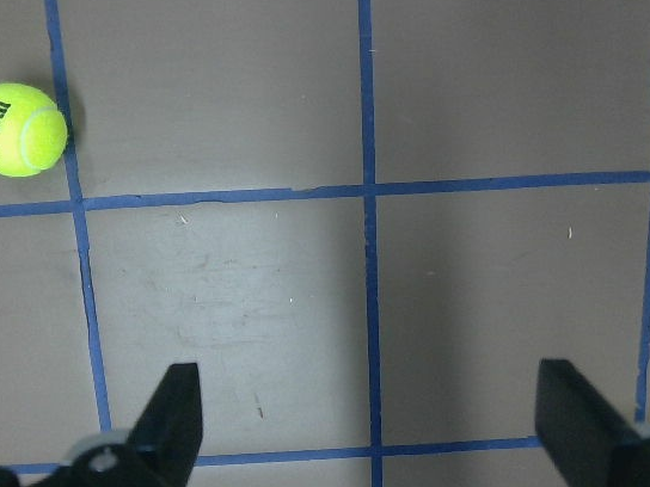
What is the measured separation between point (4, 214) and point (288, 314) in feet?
0.802

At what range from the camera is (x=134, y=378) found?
1.591ft

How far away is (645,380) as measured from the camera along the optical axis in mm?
496

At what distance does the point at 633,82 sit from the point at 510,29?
0.110 m

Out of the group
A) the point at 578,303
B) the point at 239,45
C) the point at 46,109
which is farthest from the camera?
the point at 578,303

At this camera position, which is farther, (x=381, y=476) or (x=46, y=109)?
(x=381, y=476)

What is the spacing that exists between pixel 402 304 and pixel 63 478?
1.299 ft

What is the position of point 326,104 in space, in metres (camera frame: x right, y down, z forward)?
(0.001, -0.110, 0.440)

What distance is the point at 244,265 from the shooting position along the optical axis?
0.466 metres

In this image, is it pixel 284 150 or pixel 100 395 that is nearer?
pixel 284 150

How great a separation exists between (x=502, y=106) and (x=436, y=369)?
0.228 meters

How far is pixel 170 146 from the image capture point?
17.47 inches

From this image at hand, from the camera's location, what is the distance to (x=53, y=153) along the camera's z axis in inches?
16.10

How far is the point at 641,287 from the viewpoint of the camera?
47.8 centimetres

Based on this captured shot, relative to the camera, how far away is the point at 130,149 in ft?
1.456

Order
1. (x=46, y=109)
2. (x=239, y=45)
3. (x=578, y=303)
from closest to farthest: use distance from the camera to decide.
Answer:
(x=46, y=109)
(x=239, y=45)
(x=578, y=303)

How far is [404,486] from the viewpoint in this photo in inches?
20.19

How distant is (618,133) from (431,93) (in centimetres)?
15.6

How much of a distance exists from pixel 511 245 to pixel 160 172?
11.60 inches

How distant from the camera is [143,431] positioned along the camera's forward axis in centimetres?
11.1

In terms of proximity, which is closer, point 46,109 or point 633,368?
point 46,109

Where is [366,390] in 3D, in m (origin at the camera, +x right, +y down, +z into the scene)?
(0.036, 0.130, 0.492)

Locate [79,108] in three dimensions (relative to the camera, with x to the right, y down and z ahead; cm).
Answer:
(-19.2, -10.6, 43.6)
